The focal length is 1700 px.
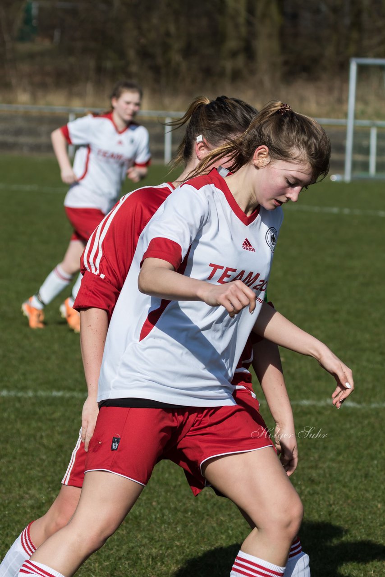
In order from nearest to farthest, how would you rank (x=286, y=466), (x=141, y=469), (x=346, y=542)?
1. (x=141, y=469)
2. (x=286, y=466)
3. (x=346, y=542)

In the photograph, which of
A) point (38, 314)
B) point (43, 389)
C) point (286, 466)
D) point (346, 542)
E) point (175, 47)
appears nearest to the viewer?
point (286, 466)

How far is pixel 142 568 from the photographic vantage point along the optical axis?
22.1 ft

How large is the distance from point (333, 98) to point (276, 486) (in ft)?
153

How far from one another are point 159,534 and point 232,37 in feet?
211

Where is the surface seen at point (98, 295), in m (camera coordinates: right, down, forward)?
(-0.29, 0.02, 5.30)

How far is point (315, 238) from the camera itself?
80.2 ft

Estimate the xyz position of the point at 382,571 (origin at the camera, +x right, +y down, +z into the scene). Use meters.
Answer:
(0.75, 1.12, 6.77)

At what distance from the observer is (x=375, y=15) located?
222 feet

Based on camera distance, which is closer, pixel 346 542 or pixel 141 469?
pixel 141 469

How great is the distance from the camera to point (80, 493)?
5.40 m

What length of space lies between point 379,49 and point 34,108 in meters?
18.5

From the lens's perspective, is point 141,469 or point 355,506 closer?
point 141,469

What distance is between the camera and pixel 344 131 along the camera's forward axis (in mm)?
44281

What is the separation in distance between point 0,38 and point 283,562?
7375 cm

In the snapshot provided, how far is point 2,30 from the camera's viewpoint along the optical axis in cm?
7719

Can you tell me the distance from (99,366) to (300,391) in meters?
6.11

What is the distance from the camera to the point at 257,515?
4.92 meters

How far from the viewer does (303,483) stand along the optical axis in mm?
8461

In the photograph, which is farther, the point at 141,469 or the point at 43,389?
the point at 43,389

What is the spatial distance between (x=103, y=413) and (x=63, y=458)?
395cm

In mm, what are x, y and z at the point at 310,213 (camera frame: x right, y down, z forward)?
(2032, -1286, 29328)

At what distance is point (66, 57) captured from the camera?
7900 centimetres
